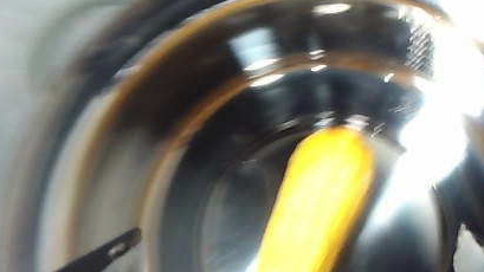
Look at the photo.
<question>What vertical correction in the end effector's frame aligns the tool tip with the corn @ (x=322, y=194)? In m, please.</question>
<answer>down: 0.041 m</answer>
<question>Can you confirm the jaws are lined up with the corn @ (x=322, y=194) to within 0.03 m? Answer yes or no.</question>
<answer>no</answer>
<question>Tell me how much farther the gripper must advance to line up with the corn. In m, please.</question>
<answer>0.105 m</answer>
